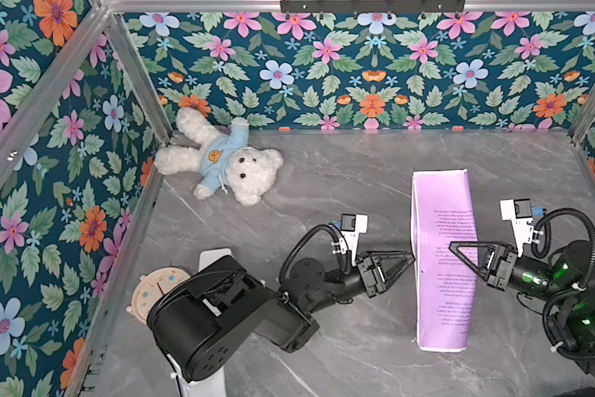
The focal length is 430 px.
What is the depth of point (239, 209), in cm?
105.7
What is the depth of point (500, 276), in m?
0.65
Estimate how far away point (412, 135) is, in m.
1.23
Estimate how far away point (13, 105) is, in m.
0.73
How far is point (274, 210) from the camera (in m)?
1.06
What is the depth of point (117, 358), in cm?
84.5
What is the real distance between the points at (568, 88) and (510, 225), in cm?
65.1
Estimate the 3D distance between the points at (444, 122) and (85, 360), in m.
1.03
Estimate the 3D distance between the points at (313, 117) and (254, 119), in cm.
16.5
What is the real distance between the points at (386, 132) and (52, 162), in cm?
80.8
